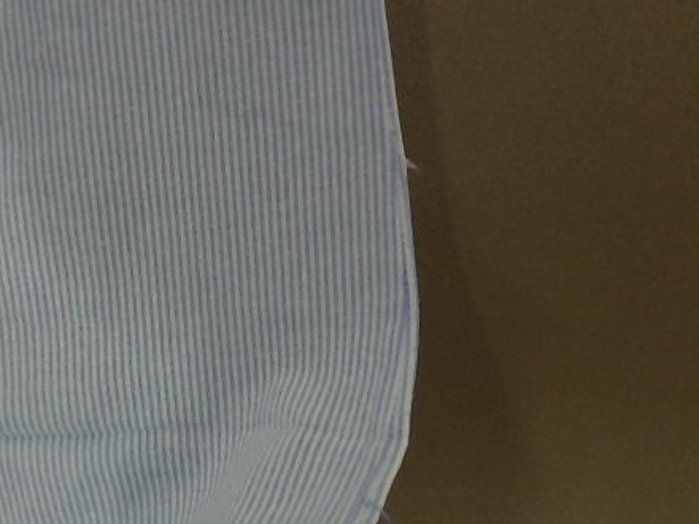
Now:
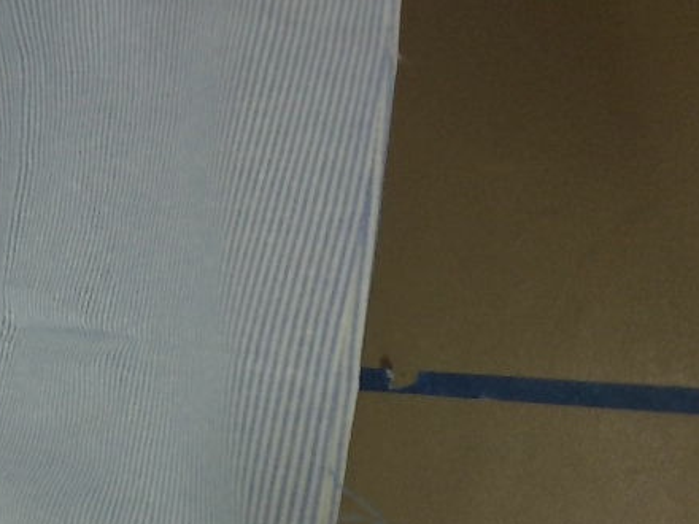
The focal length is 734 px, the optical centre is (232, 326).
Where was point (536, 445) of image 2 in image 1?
out of view
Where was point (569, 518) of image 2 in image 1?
out of view
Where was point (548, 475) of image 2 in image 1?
out of view
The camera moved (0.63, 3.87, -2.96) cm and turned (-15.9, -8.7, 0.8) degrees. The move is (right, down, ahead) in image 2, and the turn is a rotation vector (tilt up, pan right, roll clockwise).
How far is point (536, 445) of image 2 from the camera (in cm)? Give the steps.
Match in image 1: out of view, so can't triangulate
Depth by eye ≈ 27.1 cm
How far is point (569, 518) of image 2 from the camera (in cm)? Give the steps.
Match in image 1: out of view, so can't triangulate
Depth by eye ≈ 27.9 cm
